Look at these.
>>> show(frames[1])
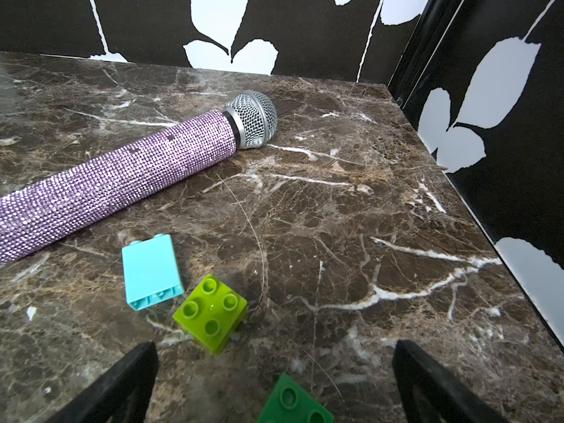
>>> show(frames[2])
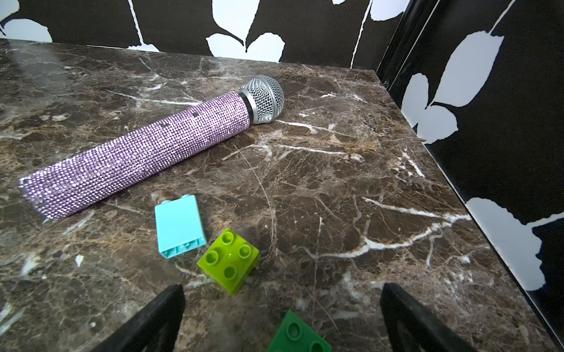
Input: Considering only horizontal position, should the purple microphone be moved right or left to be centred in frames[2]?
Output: right
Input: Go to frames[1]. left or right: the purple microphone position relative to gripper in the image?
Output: left
